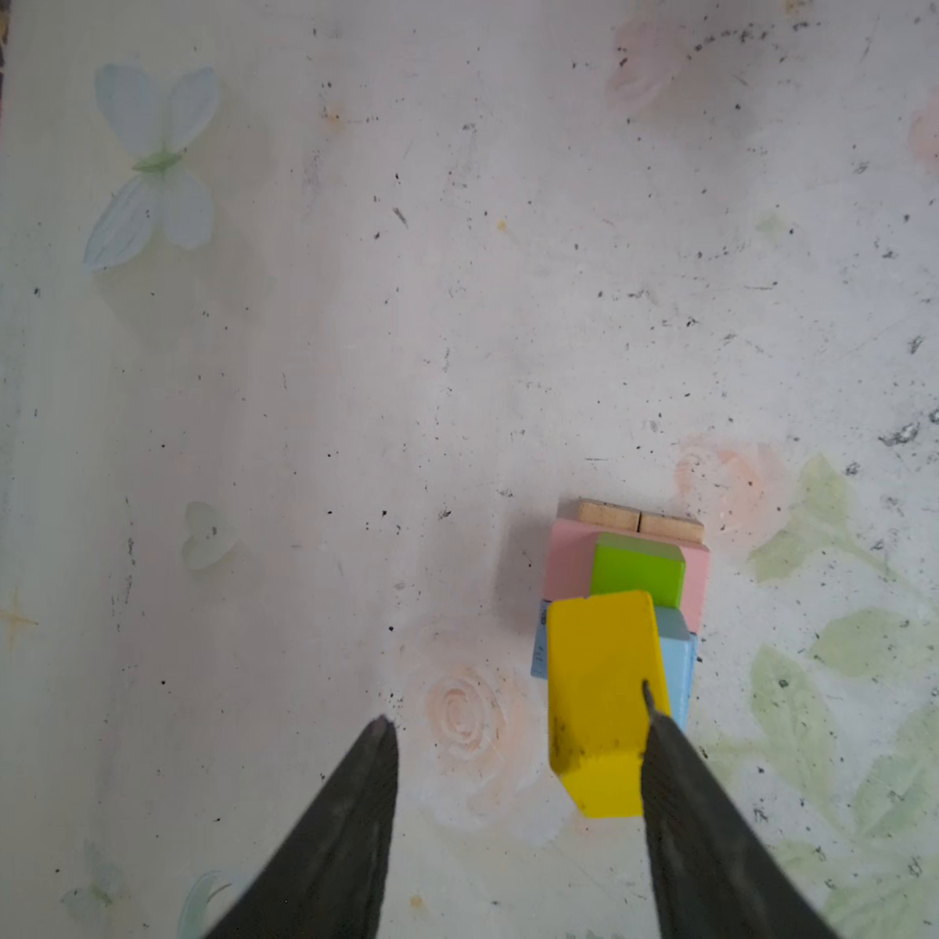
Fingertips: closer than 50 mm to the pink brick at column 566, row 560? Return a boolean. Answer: false
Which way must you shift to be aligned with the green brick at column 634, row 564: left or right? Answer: right
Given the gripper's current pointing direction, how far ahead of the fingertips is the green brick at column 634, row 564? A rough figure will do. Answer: 8 cm
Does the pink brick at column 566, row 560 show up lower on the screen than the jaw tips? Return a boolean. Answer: false
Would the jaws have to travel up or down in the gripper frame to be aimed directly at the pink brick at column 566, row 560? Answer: down
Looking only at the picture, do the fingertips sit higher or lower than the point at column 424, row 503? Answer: lower
